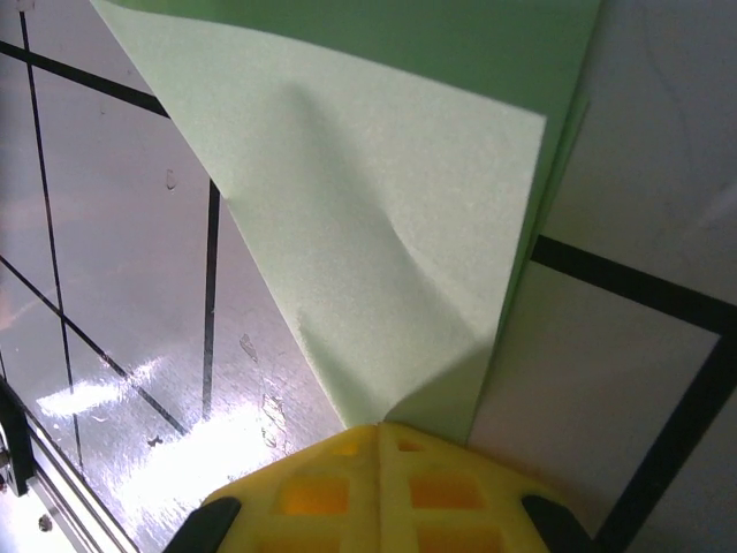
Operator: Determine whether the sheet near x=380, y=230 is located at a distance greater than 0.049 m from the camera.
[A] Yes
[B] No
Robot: [A] Yes
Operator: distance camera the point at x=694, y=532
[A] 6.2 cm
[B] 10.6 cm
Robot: [A] 6.2 cm
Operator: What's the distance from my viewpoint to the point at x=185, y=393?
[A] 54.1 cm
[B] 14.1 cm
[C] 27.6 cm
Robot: [B] 14.1 cm
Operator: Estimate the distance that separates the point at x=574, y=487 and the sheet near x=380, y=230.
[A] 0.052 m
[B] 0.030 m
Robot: [A] 0.052 m
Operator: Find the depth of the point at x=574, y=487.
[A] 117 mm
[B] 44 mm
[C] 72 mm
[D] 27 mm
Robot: [C] 72 mm
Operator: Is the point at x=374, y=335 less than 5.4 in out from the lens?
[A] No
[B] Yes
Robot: [B] Yes
